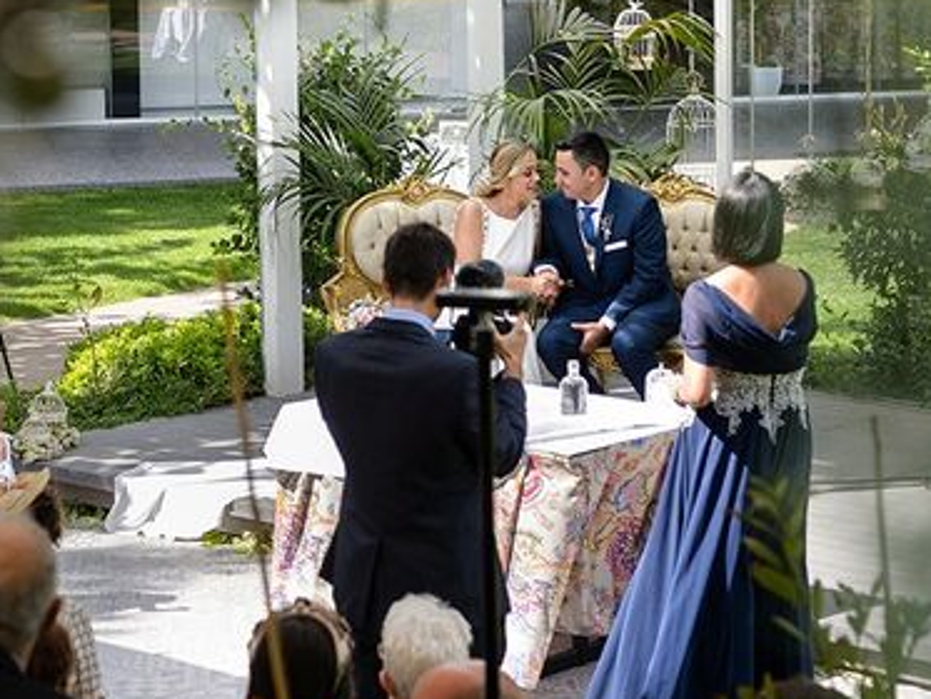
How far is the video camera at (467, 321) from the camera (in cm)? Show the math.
Edges: (472, 262), (472, 352)
Actual size ≈ 15.6 cm
Size in the image = 352 - 262 = 90 px
Focal length ≈ 2320 px
Distance from the camera = focal length × actual size / size in the image = 2320 × 15.6 / 90 = 402.1 cm
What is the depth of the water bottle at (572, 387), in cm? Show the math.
Edges: (572, 359), (575, 415)
Actual size ≈ 17.0 cm
Size in the image = √((575 - 572)² + (415 - 359)²) = 56 px
Distance from the camera = focal length × actual size / size in the image = 2320 × 17.0 / 56 = 704.3 cm
